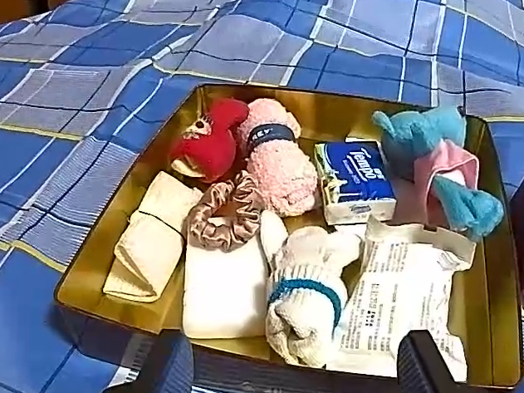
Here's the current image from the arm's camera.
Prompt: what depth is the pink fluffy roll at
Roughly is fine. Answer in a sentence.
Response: The pink fluffy roll has a depth from the camera of 39 cm.

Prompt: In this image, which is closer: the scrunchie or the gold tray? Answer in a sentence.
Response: When the scrunchie and the gold tray are compared by distance to the camera, the closer is the gold tray.

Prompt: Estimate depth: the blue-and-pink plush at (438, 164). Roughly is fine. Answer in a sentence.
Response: The blue-and-pink plush at (438, 164) sits 35 cm from the camera.

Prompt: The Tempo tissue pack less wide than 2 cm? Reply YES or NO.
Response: NO

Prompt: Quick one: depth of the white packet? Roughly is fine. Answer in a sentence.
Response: The white packet lies at roughly 30 cm from the camera.

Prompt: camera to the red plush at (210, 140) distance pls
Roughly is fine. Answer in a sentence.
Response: The red plush at (210, 140) appears at a camera distance of 41 cm.

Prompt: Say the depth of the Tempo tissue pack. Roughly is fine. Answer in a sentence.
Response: In this image, the depth of the Tempo tissue pack is roughly 38 cm.

